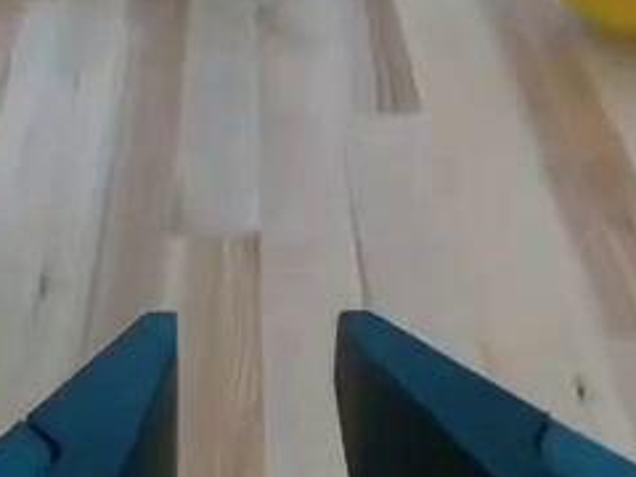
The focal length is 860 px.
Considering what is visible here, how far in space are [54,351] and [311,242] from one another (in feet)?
0.42

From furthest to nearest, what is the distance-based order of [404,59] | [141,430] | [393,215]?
[404,59]
[393,215]
[141,430]

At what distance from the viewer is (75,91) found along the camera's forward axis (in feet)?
1.63

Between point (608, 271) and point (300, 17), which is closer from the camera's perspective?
point (608, 271)

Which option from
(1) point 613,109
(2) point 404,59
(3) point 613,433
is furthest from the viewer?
(2) point 404,59

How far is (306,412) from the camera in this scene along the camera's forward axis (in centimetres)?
34.2

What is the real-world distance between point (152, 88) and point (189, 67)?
2.8 centimetres

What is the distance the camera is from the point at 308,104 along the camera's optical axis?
0.48 meters

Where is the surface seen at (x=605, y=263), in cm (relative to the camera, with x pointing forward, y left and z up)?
(39.1, -12.1, -1.0)

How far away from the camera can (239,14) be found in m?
0.55

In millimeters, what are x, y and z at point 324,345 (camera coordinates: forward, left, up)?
(365, -1, -44)

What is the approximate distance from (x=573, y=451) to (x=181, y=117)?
42.2 cm

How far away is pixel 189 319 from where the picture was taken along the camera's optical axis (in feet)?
1.23

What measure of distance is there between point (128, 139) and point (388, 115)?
0.463 ft

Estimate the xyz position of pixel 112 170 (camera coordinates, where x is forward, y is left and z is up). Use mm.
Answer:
(446, 110, 36)

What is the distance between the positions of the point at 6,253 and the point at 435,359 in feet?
1.17

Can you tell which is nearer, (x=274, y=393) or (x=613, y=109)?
(x=274, y=393)

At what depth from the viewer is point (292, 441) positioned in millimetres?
334

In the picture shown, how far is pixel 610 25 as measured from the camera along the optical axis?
1.610ft

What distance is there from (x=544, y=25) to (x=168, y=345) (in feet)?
1.53

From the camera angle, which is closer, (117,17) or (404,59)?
(404,59)

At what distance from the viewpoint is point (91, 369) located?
3.36 inches

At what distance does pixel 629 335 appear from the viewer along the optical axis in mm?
365
